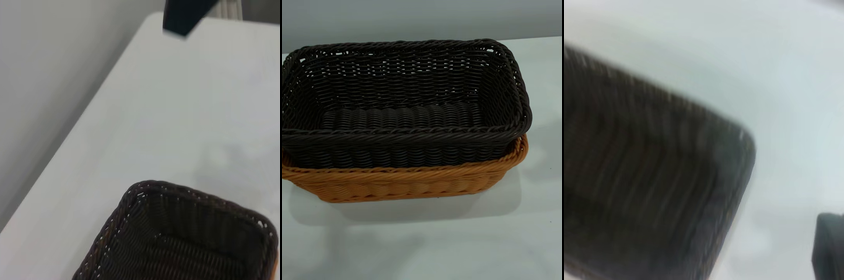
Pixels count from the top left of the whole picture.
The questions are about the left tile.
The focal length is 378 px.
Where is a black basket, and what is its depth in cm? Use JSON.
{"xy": [186, 248], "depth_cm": 57.4}
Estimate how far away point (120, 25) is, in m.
1.002
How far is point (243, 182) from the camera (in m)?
0.653
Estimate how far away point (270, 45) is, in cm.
84.9
